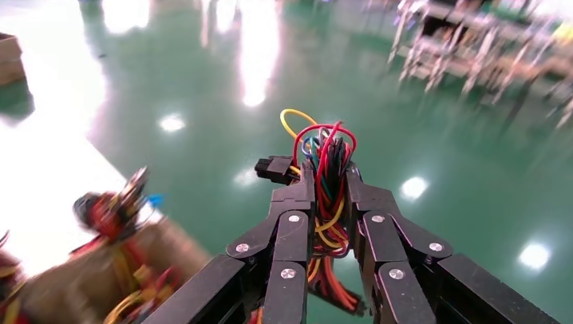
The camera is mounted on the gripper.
**Question:** Between point (72, 118) and point (392, 91), which is at greater depth?
**Answer:** point (392, 91)

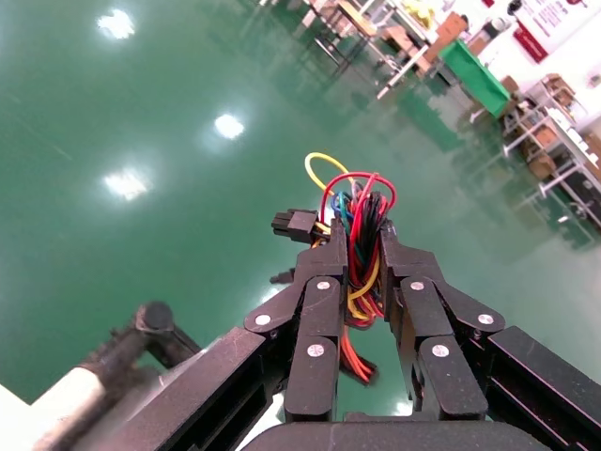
**Question:** Between point (538, 251) and point (544, 112), which is at greater depth?
**Answer:** point (544, 112)

